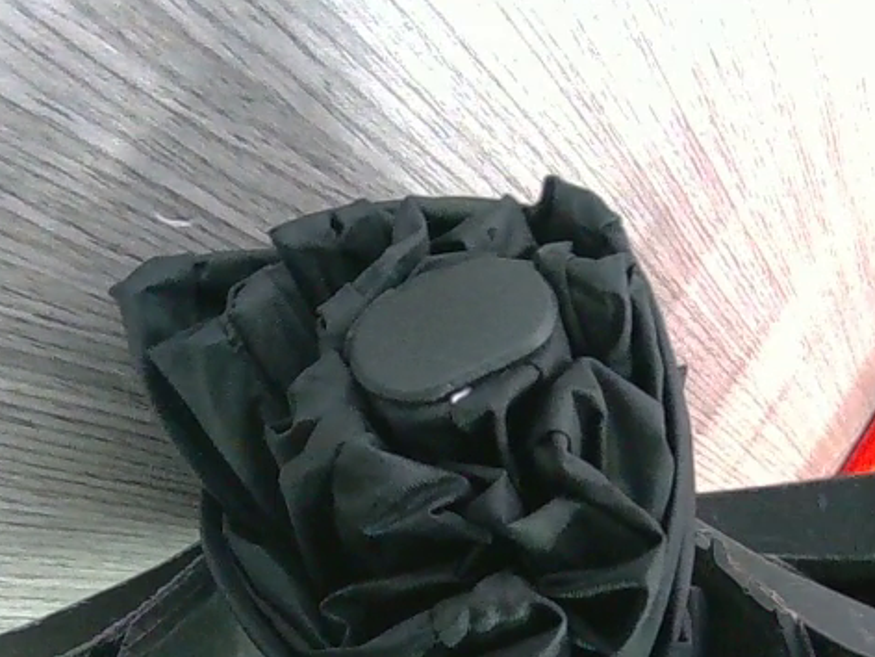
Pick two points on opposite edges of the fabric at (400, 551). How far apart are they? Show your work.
Physical size ≈ 5.9 cm
Edge pixels: (232, 608), (691, 455)
Size in pixels = √((691 − 232)² + (608 − 455)²) = 484 px
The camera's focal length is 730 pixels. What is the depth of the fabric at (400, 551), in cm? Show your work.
Depth = focal length × physical size / size in pixels = 730 × 5.9 / 484 = 8.9 cm
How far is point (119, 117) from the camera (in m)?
0.097
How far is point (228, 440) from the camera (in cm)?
8.6
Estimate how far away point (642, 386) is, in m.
0.093
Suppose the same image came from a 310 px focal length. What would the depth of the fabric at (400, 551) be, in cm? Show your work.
Depth = focal length × physical size / size in pixels = 310 × 5.9 / 484 = 3.8 cm
